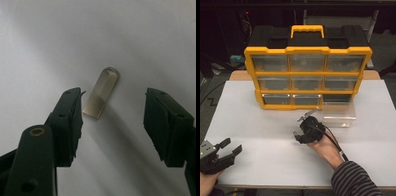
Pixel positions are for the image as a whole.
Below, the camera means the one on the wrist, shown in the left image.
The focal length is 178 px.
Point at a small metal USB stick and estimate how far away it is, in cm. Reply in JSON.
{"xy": [101, 93], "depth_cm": 12.6}
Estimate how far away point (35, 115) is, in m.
0.129
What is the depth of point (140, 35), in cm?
13.9
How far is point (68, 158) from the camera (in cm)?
7.5
